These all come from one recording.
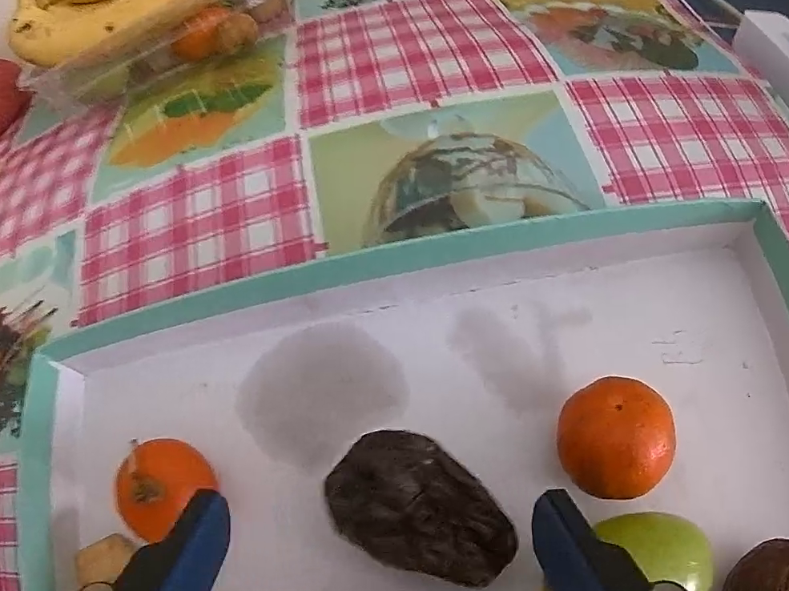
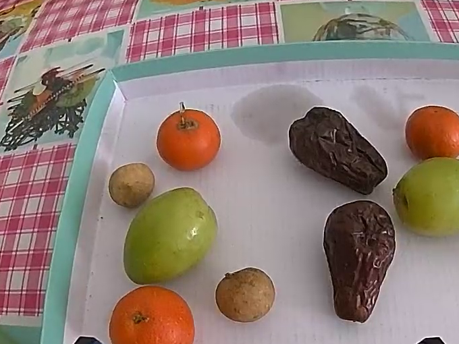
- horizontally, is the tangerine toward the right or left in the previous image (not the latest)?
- Right
